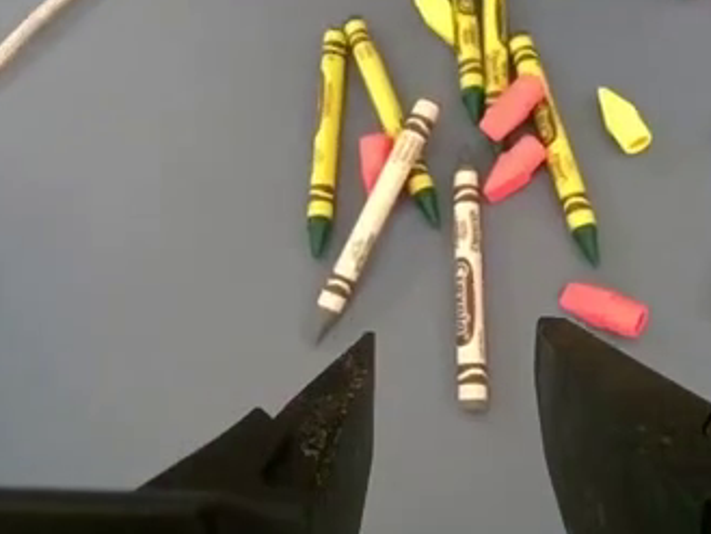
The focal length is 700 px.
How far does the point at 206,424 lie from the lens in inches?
9.10

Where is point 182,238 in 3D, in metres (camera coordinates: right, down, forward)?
(-0.062, -0.010, 0.254)

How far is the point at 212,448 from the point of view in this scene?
0.067m

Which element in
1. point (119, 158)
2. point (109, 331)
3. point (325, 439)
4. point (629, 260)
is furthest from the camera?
point (119, 158)

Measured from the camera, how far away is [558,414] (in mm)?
92

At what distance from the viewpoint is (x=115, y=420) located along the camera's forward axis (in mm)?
236

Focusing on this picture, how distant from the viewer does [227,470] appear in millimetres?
62

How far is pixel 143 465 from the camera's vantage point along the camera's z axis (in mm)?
230

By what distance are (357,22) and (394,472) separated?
0.163 m

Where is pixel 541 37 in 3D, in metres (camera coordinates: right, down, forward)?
(0.070, -0.086, 0.255)

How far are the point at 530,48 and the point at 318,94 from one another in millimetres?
80

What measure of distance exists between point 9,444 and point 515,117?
0.664 ft

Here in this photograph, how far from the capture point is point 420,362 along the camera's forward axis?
0.226 metres

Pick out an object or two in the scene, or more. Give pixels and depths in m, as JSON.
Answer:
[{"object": "white crayon", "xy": [465, 286], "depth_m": 0.224}]

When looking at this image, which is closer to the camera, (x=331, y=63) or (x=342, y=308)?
(x=342, y=308)

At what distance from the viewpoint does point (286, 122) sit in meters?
0.262

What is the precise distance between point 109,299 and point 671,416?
0.705ft

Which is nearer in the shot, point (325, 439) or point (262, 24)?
point (325, 439)
